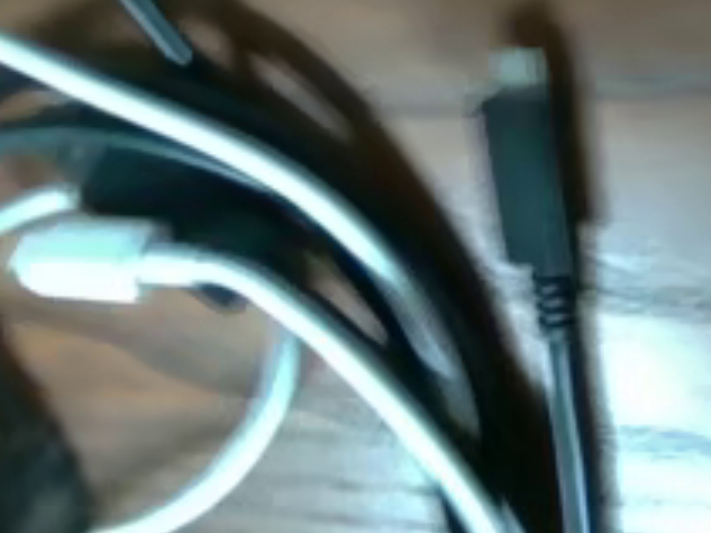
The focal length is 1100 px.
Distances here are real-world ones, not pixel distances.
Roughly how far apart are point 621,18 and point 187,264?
6.3 centimetres

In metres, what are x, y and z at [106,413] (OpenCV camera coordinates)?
(-0.039, 0.022, 0.178)

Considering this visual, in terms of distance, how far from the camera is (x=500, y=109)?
0.425 feet

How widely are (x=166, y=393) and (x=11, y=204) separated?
3.7 cm

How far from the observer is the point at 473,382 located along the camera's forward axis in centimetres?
14.5

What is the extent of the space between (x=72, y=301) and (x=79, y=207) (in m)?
0.02

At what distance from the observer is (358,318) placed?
0.15m

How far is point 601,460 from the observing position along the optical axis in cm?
14.6

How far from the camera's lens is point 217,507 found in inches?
6.94

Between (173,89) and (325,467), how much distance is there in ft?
0.19

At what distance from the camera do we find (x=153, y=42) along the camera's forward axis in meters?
0.15

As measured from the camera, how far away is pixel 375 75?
0.456 feet

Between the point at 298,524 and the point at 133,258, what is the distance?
5.2 centimetres

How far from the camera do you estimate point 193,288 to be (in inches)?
6.22

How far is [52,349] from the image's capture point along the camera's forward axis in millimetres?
178

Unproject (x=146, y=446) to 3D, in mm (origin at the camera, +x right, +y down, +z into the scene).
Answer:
(-32, 28, 178)

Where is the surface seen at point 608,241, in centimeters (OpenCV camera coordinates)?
(3.1, -0.3, 13.5)
